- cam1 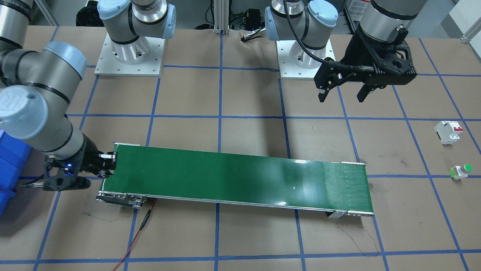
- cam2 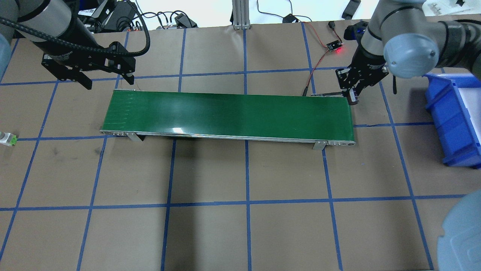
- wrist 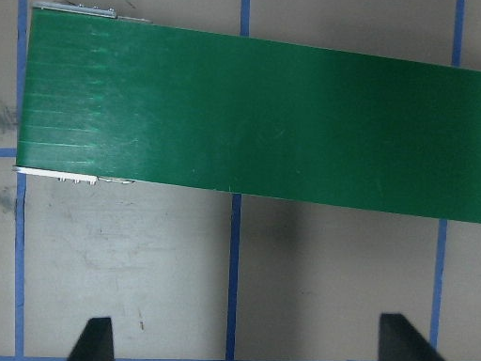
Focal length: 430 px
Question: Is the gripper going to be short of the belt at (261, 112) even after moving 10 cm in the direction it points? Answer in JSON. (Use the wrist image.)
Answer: {"value": true}

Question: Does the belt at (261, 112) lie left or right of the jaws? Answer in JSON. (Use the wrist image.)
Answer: {"value": "right"}

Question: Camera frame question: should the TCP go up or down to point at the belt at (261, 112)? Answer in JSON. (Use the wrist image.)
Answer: {"value": "up"}

